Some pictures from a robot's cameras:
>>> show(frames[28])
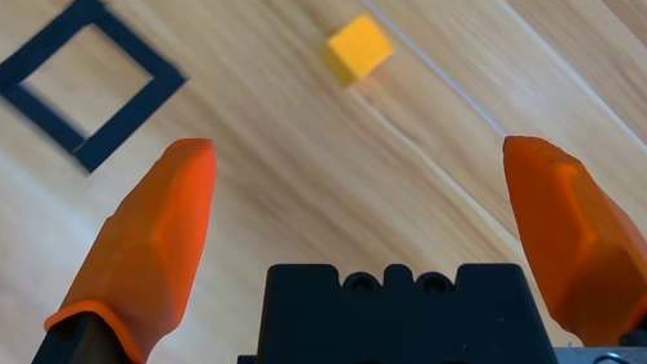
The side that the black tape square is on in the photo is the left.
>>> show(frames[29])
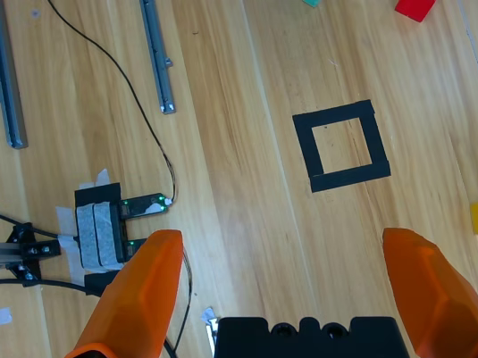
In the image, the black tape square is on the right.
